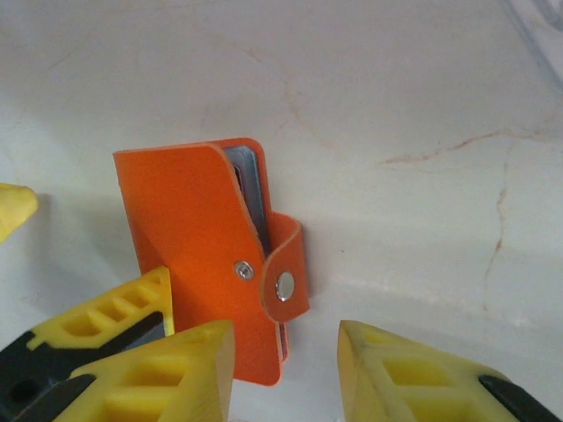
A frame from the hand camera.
### How big is the depth gap between the point at (x=152, y=251) and the point at (x=212, y=333) (cm)? No need to be exact. Tell me briefly.
8 centimetres more distance.

### Could you estimate how far the point at (x=482, y=184) is from the camera (cm)? No need to be exact. Tell me briefly.
Somewhere near 11 centimetres.

### The point at (x=286, y=66) or the point at (x=12, y=320): which one is nearer the camera? Tell me briefly.
The point at (x=286, y=66) is in front.

